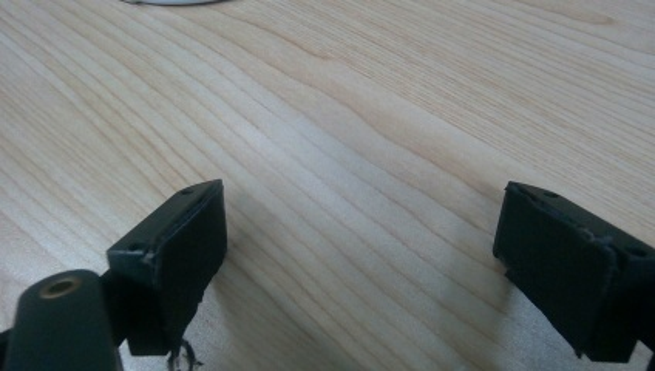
Measured in 3D, the distance from the surface at 593,268 to the surface at 349,322 is 7.5 cm.
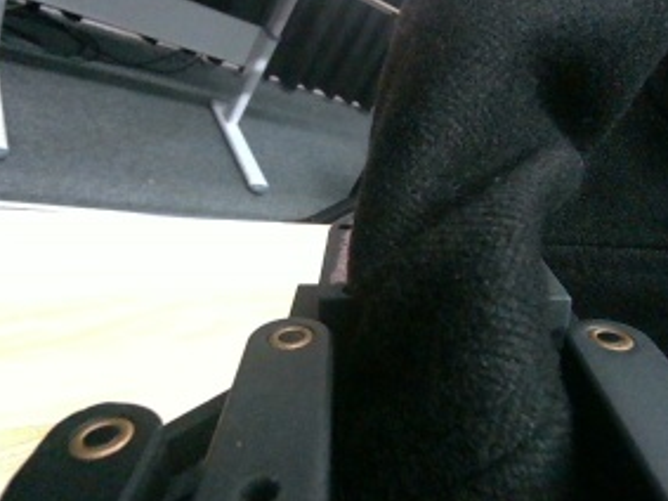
Measured in 3D, the distance from the surface at 145,346 to the surface at 123,176 is 115.6 cm.
